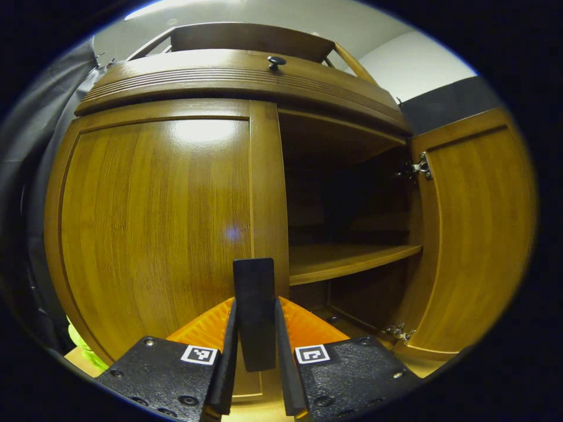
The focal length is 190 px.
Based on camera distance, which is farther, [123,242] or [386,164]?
[386,164]

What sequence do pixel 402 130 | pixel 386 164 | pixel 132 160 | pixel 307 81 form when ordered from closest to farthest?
pixel 132 160 < pixel 307 81 < pixel 402 130 < pixel 386 164

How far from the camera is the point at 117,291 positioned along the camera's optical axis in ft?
0.34

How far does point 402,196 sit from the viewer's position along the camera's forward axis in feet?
1.02

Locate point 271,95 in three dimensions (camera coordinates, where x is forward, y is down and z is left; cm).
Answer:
(18.6, -15.8, 0.7)

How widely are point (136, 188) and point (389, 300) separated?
0.49 m

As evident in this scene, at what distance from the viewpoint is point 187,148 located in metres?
0.15

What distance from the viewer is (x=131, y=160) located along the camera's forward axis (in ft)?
0.41

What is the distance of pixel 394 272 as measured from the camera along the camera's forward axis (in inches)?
12.82

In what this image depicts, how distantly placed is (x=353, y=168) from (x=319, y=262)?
1.094 ft

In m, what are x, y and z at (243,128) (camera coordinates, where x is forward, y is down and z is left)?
(0.170, -0.096, 0.037)

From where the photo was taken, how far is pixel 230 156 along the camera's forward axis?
16.2 centimetres

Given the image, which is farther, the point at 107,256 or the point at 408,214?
the point at 408,214

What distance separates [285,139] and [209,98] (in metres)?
0.15

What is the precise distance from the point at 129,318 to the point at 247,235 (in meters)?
0.15

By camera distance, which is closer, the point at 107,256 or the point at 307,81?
the point at 107,256

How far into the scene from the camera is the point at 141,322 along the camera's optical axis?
10.8 centimetres

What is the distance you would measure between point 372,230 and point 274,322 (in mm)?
361

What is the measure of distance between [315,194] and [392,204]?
266 millimetres

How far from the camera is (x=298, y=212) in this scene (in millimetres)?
544

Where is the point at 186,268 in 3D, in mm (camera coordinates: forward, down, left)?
(134, 55, 77)

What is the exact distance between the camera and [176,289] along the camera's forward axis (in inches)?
5.03

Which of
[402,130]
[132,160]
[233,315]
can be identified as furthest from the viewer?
[402,130]
